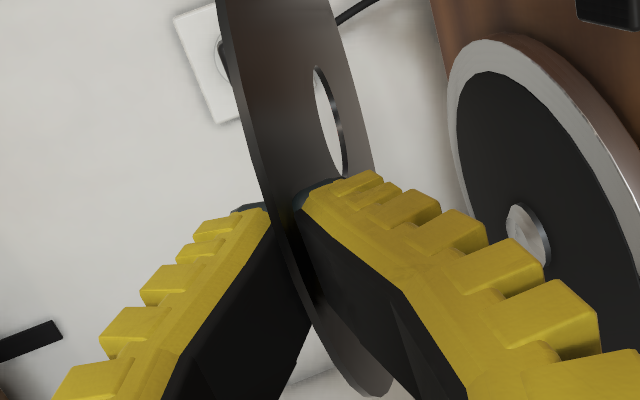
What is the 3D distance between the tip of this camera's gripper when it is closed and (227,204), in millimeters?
373

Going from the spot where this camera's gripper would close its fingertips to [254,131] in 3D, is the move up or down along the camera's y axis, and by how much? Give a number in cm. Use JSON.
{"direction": "up", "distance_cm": 2.5}

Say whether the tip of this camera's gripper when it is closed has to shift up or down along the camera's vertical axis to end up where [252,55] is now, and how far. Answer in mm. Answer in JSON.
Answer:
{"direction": "up", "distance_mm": 42}

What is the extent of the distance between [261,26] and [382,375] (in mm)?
108

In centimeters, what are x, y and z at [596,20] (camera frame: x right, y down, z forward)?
(7.2, -4.7, 16.1)

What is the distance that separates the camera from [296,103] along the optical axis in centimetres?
15.8

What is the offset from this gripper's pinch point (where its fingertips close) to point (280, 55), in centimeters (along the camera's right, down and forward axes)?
(-0.7, -4.8, 1.4)

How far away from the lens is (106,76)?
447mm

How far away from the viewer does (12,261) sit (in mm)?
487

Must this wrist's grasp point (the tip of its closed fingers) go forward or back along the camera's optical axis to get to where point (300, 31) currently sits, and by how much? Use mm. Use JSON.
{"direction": "forward", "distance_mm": 47}

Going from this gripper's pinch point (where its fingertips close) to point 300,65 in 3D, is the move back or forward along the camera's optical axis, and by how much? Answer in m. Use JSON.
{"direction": "forward", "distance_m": 0.035}

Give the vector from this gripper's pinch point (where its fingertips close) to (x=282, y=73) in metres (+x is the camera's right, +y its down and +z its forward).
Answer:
(-0.006, -0.043, 0.011)

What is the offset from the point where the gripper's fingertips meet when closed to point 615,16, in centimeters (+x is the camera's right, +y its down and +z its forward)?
(7.6, -5.7, 1.2)

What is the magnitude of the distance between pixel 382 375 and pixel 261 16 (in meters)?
0.110

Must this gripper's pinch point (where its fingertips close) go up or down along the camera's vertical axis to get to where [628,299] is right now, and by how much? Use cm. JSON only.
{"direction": "down", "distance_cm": 2.7}

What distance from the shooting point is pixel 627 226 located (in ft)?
0.719

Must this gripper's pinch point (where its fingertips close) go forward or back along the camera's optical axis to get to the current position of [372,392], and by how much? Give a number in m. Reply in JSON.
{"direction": "forward", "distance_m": 0.026}

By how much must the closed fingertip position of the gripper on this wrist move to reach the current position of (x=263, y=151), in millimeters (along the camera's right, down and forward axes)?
(-8, -21, -20)

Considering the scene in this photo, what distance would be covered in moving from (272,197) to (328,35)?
0.451ft

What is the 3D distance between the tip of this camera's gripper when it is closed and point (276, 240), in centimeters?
1.6
